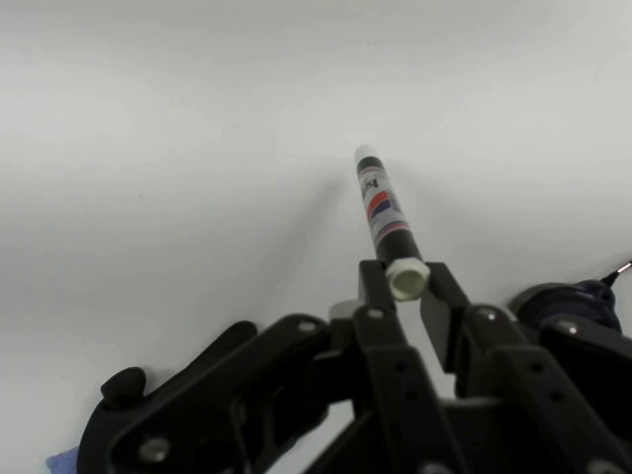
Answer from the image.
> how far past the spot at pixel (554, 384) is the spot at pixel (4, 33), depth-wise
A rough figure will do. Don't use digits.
twenty-four centimetres
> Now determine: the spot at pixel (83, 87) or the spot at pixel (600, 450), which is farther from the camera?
the spot at pixel (83, 87)
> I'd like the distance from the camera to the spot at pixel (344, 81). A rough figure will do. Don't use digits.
thirty centimetres
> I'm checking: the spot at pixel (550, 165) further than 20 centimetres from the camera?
yes
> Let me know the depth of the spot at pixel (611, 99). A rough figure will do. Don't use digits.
twenty-eight centimetres
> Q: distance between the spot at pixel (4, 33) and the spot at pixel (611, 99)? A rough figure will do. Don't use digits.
thirty-nine centimetres
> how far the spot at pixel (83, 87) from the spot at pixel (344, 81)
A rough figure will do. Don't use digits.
seventeen centimetres
